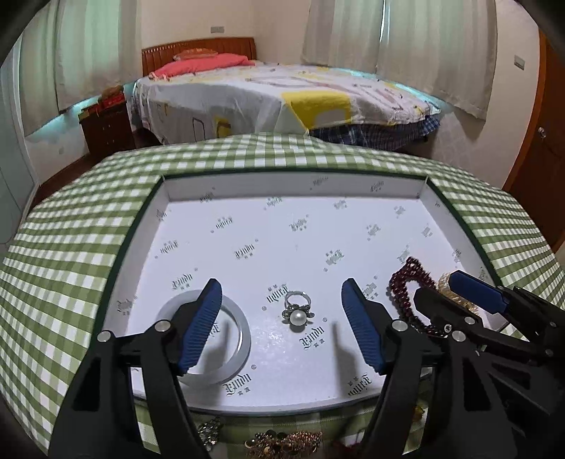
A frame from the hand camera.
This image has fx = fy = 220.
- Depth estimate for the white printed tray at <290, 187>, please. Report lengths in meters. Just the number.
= 0.231
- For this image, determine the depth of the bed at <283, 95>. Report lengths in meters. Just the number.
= 0.377
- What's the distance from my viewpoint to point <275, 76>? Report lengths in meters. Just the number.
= 0.642
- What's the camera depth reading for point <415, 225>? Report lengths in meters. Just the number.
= 0.213
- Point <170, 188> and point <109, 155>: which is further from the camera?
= point <109, 155>
